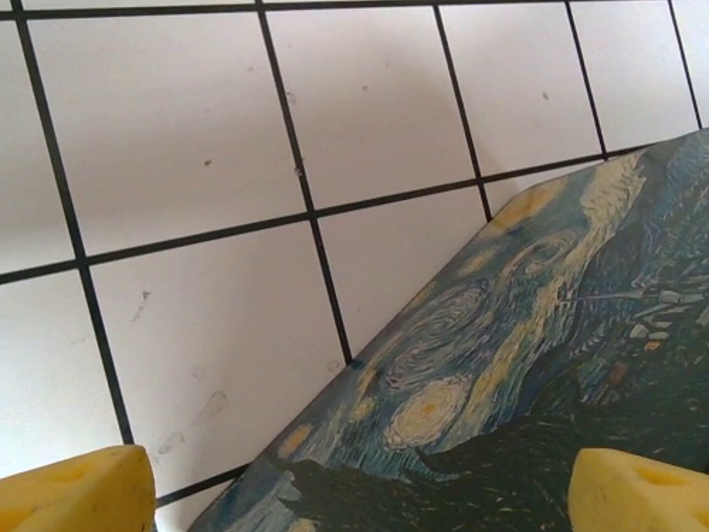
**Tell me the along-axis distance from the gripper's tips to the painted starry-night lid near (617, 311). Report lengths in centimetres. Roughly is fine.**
6 centimetres

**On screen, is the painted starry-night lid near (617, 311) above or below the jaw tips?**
above

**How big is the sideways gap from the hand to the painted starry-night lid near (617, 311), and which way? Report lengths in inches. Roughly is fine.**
3 inches right

